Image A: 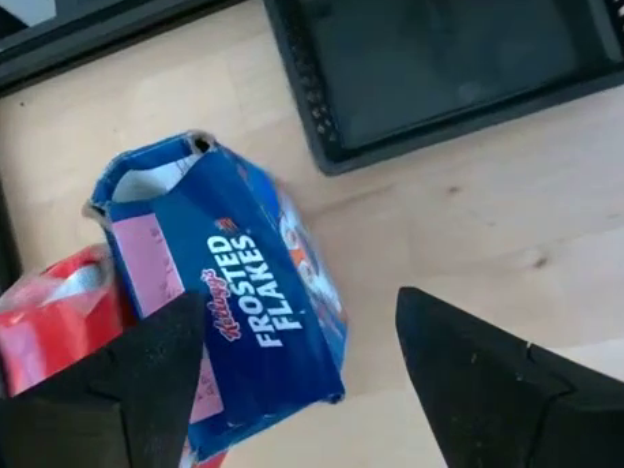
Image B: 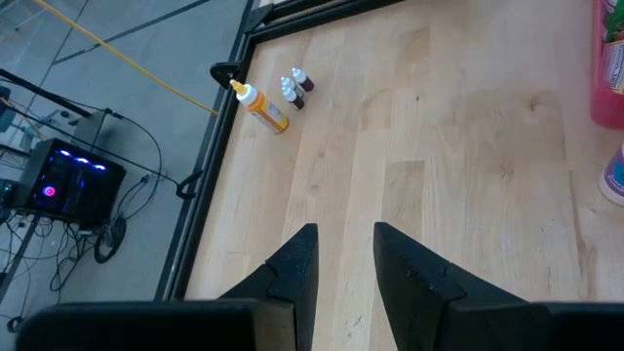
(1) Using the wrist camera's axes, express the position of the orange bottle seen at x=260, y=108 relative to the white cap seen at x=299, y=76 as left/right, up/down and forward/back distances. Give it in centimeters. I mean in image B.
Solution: Left: 5.6 cm, down: 5.6 cm, back: 3.1 cm.
